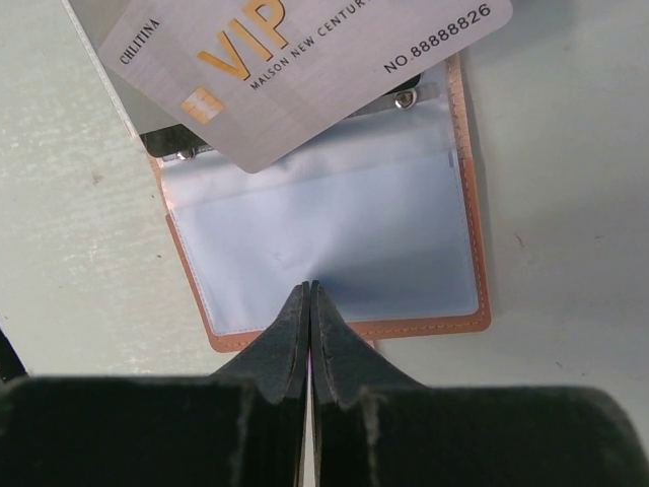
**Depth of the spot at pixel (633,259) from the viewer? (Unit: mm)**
I'd say 132 mm.

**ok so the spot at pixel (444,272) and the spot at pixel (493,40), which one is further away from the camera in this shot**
That's the spot at pixel (444,272).

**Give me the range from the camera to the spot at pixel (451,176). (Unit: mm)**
I'd estimate 128 mm.

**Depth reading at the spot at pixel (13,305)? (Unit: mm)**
Approximately 195 mm.

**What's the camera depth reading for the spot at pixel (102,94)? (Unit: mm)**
Maybe 146 mm.

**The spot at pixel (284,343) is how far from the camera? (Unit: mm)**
The depth is 94 mm.

